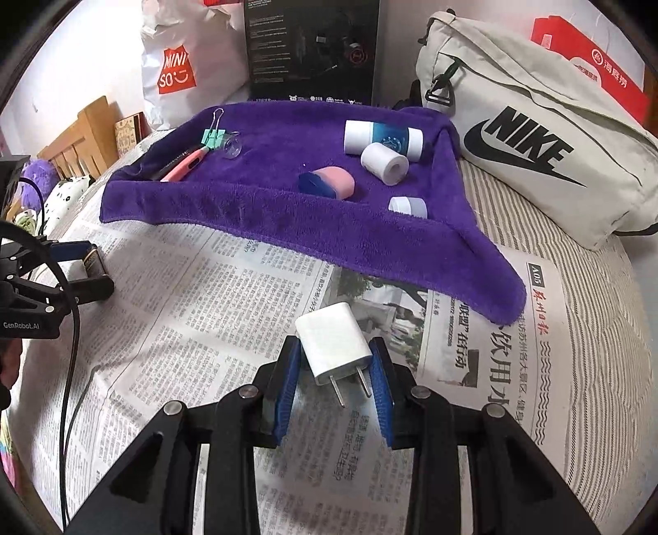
Q: Could you tell me how far apart the surface at (482, 129) and the newspaper located at (206, 308) really are? Give it in cm. Roughly is fine. Digits only.
A: 30
Q: Between the white charger located at (332, 344) and the surface at (275, 353), what's the distance? Give it in cm. Roughly is fine. Digits only.
A: 4
Q: What depth would a depth sensor at the camera report for the purple towel located at (288, 218)? Give it in cm. Roughly is fine. Digits only.
A: 15
